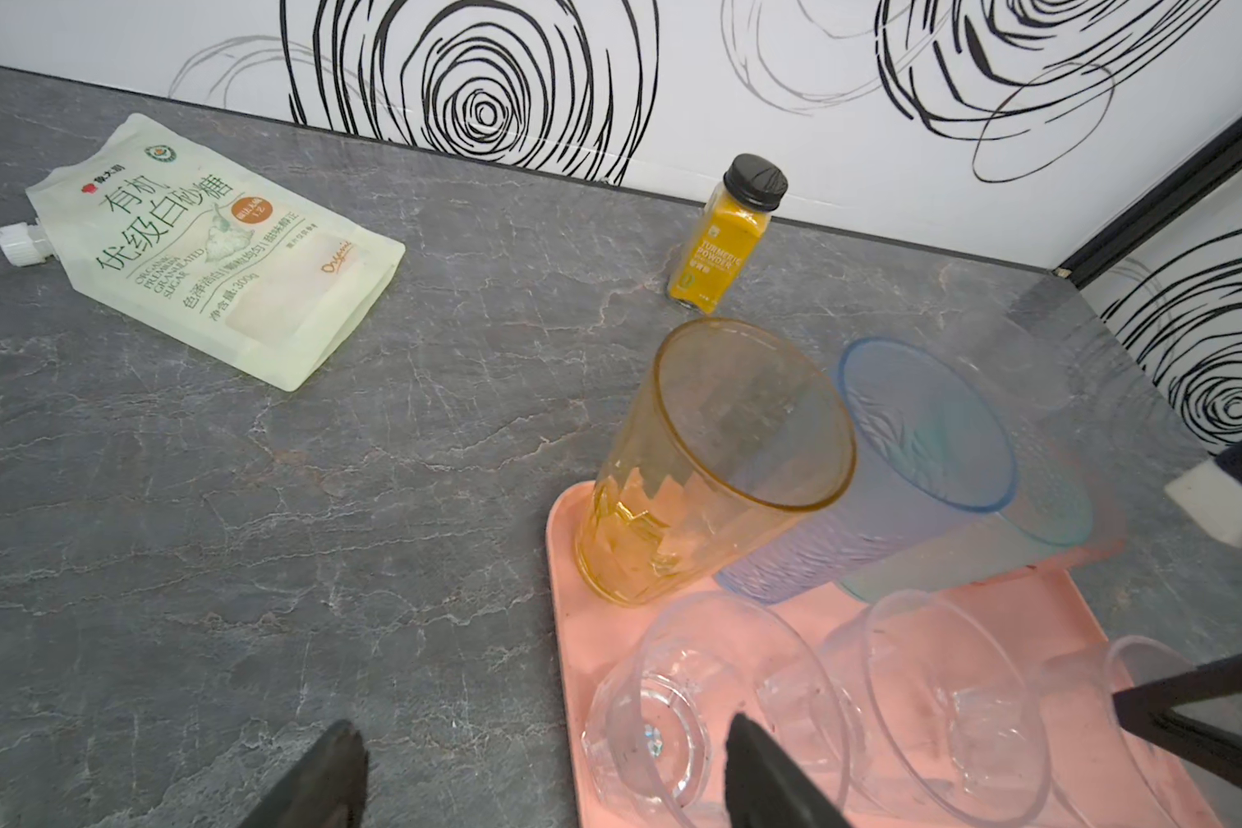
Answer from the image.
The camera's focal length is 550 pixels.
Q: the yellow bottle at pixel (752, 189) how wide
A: 4.4 centimetres.
